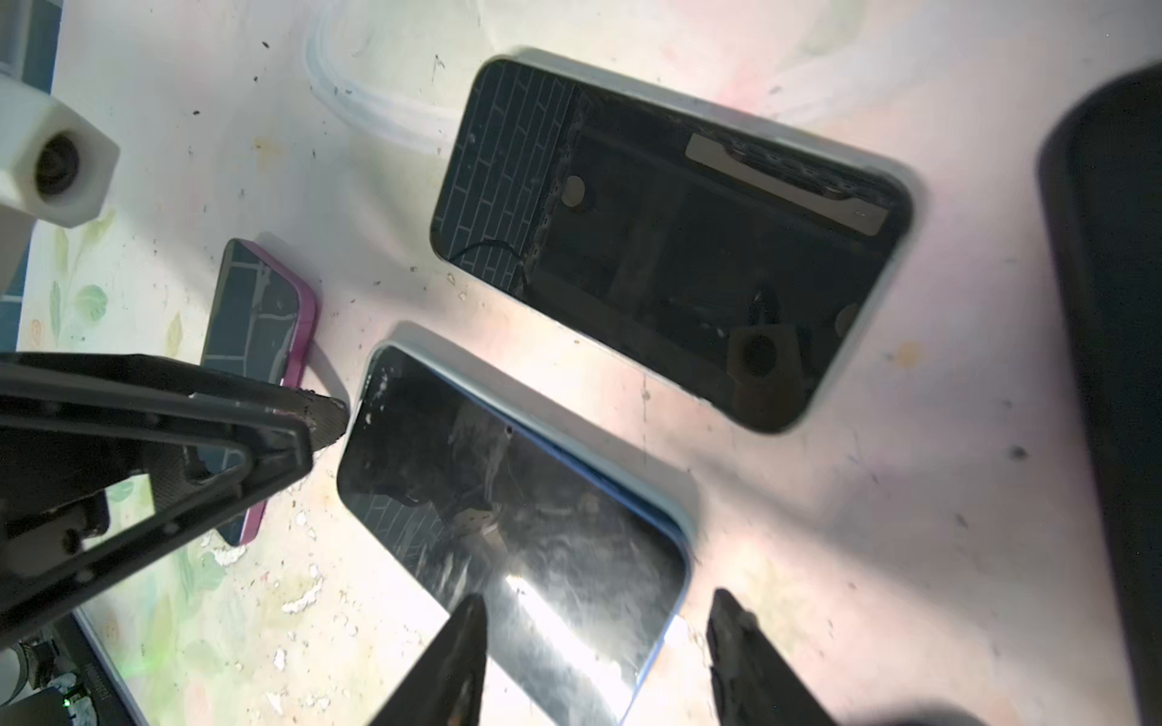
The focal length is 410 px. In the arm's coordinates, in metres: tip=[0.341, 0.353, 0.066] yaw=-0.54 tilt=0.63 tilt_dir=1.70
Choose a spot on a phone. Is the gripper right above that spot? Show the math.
Phone: at (264, 313)
Spot straight below the gripper: (634, 553)
Error right in the image: about -0.188 m
Error up in the image: about 0.083 m
Image right, in the arm's axes = (cos(yaw), sin(yaw)) = (cos(-0.54), sin(-0.54)) = (0.858, -0.514)
Image up, in the arm's axes = (-sin(yaw), cos(yaw)) = (0.514, 0.858)
Move = error right * image right + error up * image up = -0.188 * (0.858, -0.514) + 0.083 * (0.514, 0.858) = (-0.119, 0.168) m
Goal = tip + move = (0.341, 0.353) + (-0.119, 0.168) = (0.222, 0.521) m
Length of the move = sqrt((-0.119)^2 + 0.168^2) = 0.206 m
Lined up (within 0.02 m)? 0.206 >= 0.02, so no
